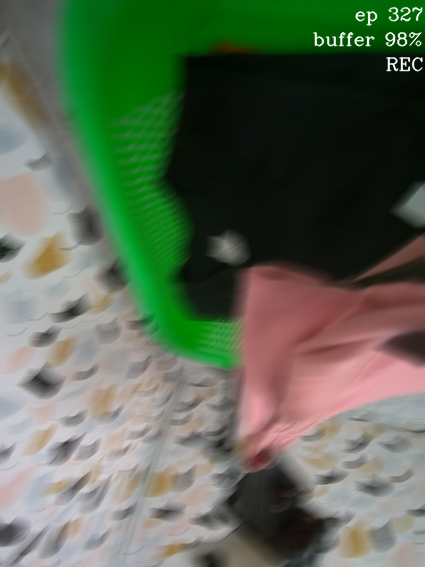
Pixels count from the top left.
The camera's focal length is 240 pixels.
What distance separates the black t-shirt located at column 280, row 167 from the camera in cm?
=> 18.3 cm
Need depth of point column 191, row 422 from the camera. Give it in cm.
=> 73.5 cm
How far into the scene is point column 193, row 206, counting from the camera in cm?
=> 21.9 cm
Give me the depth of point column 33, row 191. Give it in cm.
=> 27.1 cm
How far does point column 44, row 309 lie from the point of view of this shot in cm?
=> 29.9 cm
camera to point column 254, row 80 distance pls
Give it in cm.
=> 15.1 cm
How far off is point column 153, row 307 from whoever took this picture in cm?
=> 28.1 cm
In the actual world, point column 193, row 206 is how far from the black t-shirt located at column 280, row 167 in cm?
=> 7.3 cm
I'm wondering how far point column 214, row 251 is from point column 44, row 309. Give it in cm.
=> 21.6 cm
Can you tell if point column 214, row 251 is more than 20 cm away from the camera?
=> Yes
